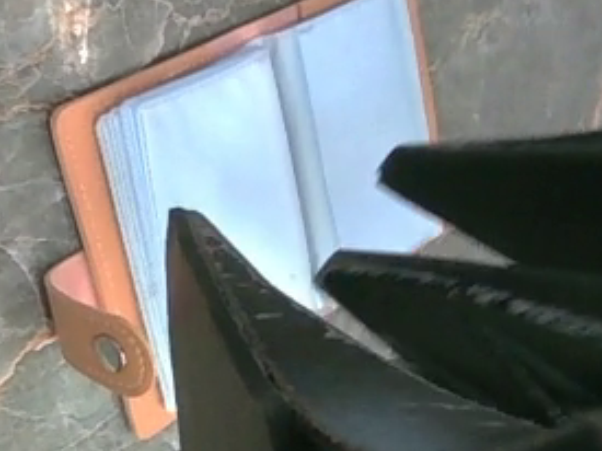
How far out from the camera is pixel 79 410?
0.269 metres

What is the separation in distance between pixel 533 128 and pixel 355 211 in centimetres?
13.1

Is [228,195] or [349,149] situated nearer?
[228,195]

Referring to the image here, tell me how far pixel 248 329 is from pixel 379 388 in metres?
0.017

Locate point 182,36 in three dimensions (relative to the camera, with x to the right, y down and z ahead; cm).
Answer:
(-3.5, -5.6, 27.8)

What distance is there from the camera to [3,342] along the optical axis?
24.6 cm

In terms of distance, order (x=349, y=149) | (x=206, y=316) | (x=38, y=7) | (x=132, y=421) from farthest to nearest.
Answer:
1. (x=349, y=149)
2. (x=132, y=421)
3. (x=38, y=7)
4. (x=206, y=316)

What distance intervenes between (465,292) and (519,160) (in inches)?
1.79

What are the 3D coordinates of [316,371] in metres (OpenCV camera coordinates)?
(0.001, 0.013, 0.091)

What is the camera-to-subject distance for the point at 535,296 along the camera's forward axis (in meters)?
0.210

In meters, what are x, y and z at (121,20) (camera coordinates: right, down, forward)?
(-0.050, -0.057, 0.259)

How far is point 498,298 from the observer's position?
21.3 centimetres

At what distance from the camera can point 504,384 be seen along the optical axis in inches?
8.84

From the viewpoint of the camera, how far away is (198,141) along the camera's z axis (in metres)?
0.275

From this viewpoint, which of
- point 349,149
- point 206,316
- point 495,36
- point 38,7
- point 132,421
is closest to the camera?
point 206,316

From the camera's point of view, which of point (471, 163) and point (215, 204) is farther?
point (215, 204)

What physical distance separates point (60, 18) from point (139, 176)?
0.049 metres

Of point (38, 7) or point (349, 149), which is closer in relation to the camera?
point (38, 7)

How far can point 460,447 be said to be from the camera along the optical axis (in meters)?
0.070

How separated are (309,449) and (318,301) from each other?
25.6 centimetres

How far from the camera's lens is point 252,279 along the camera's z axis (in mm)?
117

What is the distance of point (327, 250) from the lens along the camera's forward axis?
32.2cm
